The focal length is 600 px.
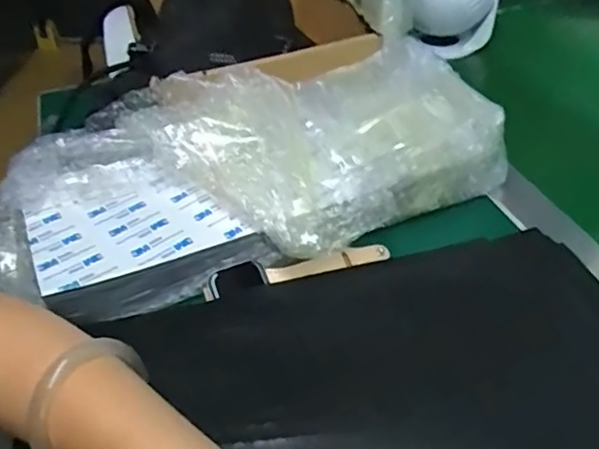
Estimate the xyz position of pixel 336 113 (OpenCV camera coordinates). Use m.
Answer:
(0.029, -0.088, 0.472)

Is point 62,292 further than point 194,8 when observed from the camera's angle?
No

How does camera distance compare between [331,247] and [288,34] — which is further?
[288,34]

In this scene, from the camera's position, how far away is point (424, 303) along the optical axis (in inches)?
15.88

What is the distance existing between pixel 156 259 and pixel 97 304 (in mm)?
47

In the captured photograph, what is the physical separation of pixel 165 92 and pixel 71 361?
248 mm

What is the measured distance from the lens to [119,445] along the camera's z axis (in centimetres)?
23.6

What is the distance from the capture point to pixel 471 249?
1.427 feet

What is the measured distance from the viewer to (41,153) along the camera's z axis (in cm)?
43.6

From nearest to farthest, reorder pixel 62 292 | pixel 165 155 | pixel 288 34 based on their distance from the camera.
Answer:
pixel 62 292
pixel 165 155
pixel 288 34

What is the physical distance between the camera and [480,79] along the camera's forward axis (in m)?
0.70

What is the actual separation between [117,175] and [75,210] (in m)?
0.04

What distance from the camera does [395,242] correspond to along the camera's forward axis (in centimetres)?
45.1

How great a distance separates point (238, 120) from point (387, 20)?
0.23m

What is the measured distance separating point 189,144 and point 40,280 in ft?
0.46

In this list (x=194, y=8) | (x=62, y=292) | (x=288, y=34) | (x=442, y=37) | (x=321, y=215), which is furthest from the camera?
(x=442, y=37)

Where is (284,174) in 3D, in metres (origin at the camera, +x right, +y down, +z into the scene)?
(-0.010, -0.034, 0.414)

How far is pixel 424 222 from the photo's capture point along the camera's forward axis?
1.508ft

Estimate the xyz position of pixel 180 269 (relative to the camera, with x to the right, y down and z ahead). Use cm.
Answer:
(-7.9, 3.0, 39.1)

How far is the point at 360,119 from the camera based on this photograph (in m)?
0.47

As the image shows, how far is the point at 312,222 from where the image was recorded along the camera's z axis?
1.294ft

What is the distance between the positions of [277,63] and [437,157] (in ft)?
0.51

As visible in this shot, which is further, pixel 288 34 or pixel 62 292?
pixel 288 34
